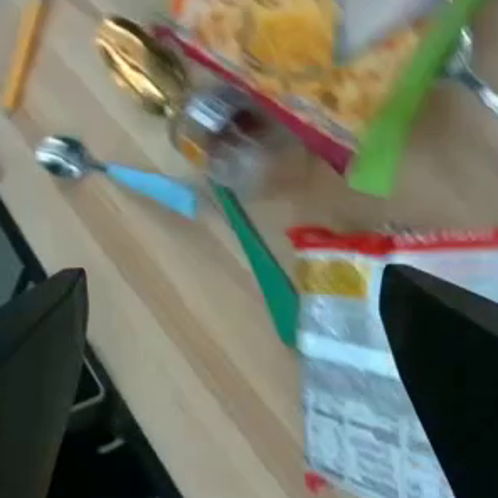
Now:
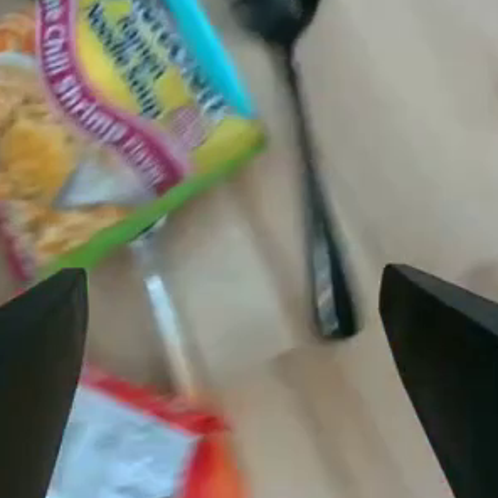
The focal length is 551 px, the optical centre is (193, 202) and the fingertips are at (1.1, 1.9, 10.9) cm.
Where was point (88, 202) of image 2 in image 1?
[374, 35]
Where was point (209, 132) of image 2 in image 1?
out of view
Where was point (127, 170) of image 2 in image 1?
out of view
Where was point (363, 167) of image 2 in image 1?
out of view
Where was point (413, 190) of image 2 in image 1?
out of view
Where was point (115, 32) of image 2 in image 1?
out of view
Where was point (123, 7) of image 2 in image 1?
out of view
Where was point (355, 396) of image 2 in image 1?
out of view
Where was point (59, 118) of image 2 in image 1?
out of view
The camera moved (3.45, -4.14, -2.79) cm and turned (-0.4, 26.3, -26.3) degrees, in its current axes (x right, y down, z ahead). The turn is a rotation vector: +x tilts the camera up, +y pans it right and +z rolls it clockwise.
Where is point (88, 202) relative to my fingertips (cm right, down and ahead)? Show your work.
In image 1: (374, 35)
Lens distortion: small
Corrected for the turn = (374, 35) rotated by (0.4, -26.3, 26.3) degrees = (175, 78)
Parallax in y = 78 - 202 = -124 px
Pixels from centre = 78 - 202 = -124 px
Depth = (focal length · move down - pixels from centre · move ahead) / parallax = (551 · (-4.14) - (-124) · (-2.79)) / (-124) = (-2281.14 - 345.96) / (-124) = -2627.1 / (-124) = 21.2 cm
Right of the camera = (x - centre x) · depth / focal length = (88 - 193) · 21.2 / 551 = -4.0 cm
Down from the camera = (y - centre y) · depth / focal length = (202 - 202) · 21.2 / 551 = 0.0 cm
Offset = (right, down, depth) - fingertips = (-4.0, 0.0, 21.2) - (1.1, 1.9, 10.9) = (-5.1, -1.9, 10.3) cm
Would the fingertips close on that exact spot? no
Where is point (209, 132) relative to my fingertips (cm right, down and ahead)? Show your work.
In image 1: out of view, so can't triangulate
Depth ≈ 21.5 cm
Right of the camera = (x - centre x) · depth / focal length = (209 - 193) · 21.5 / 551 = 0.6 cm
Down from the camera = (y - centre y) · depth / focal length = (132 - 202) · 21.5 / 551 = -2.7 cm
Offset = (right, down, depth) - fingertips = (0.6, -2.7, 21.5) - (1.1, 1.9, 10.9) = (-0.5, -4.6, 10.6) cm
Would the fingertips close on that exact spot? no
